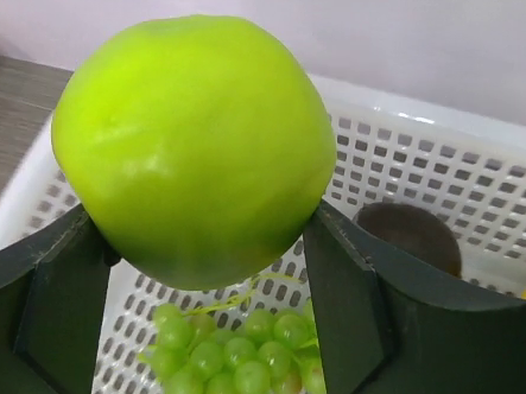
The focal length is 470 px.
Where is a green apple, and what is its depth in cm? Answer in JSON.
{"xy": [194, 148], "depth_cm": 10.3}
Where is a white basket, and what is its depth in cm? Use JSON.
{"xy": [455, 167], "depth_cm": 23.3}
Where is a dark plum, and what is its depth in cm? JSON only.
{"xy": [411, 236], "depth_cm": 23.5}
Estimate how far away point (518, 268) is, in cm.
26.6
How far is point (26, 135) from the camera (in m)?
0.412
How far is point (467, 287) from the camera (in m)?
0.078
